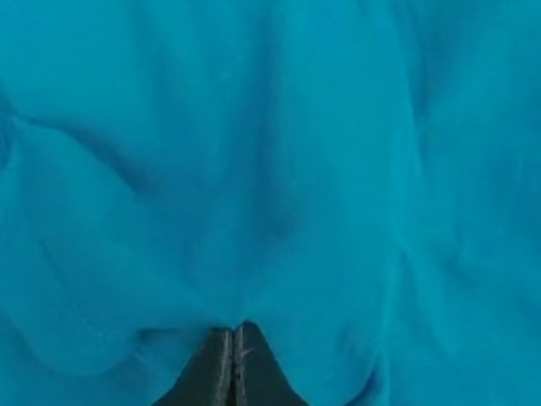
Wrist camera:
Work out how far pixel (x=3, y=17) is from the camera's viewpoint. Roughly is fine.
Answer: 196mm
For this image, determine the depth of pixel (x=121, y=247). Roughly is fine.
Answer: 192mm
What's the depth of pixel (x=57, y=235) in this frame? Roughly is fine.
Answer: 192mm
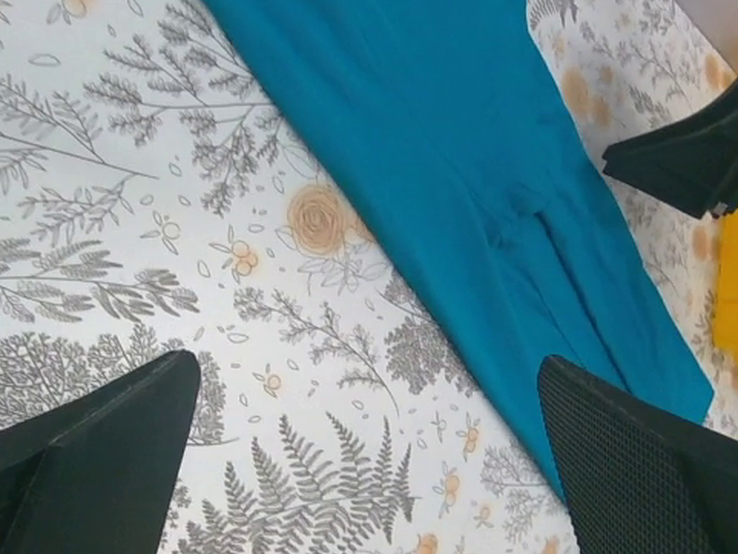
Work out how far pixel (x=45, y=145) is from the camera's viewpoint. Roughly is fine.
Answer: 254mm
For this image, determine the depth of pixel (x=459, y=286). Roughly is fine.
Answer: 401mm
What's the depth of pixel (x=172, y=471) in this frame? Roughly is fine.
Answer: 131mm
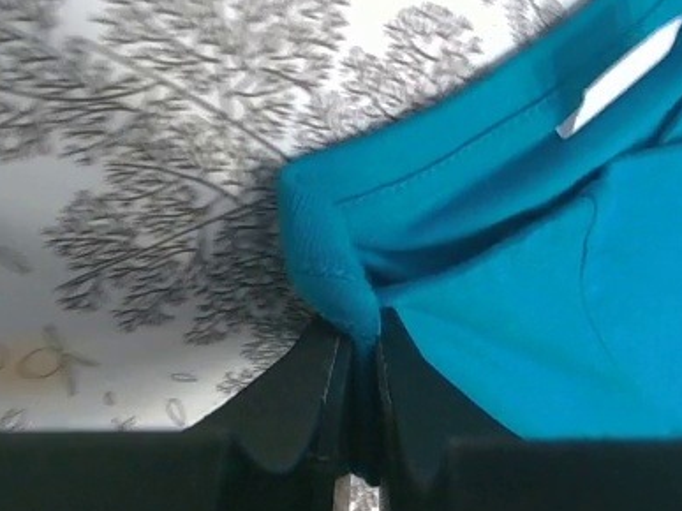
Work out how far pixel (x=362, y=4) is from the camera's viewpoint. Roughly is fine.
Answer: 111mm
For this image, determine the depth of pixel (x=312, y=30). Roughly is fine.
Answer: 109mm
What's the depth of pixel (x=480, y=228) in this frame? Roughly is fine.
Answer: 153mm
